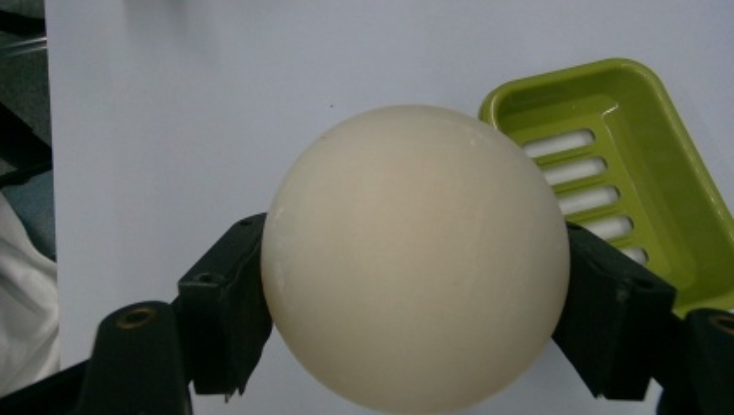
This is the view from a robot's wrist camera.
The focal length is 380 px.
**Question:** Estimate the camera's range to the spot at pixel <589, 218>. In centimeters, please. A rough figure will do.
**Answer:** About 20 cm.

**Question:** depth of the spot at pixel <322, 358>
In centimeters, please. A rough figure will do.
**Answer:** About 7 cm.

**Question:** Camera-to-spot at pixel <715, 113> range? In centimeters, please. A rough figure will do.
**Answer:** About 22 cm.

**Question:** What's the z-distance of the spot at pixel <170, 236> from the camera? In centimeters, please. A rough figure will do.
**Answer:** About 21 cm.

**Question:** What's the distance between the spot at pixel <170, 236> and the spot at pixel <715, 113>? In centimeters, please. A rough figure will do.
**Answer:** About 33 cm.

